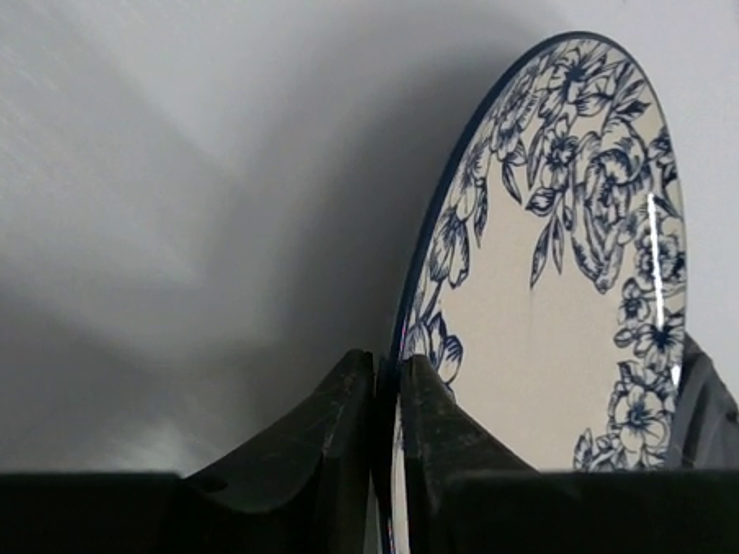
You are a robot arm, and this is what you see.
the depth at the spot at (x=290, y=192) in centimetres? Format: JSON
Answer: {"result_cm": 16.0}
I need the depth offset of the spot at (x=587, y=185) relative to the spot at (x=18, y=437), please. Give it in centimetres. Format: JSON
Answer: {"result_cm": 10.5}
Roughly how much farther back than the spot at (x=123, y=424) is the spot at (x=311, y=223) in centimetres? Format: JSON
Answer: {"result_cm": 2.7}
